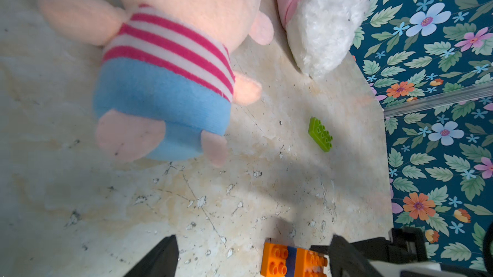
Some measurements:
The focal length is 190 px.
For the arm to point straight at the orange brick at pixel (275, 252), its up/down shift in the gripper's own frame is 11.5 cm down.
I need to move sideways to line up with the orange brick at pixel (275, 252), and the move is 2.2 cm right.
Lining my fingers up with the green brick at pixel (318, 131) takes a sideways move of 10.9 cm right.
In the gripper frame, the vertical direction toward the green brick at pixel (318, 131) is down.
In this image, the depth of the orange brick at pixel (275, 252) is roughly 21.2 cm.
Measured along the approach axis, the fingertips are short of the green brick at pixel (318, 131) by 23.6 cm.
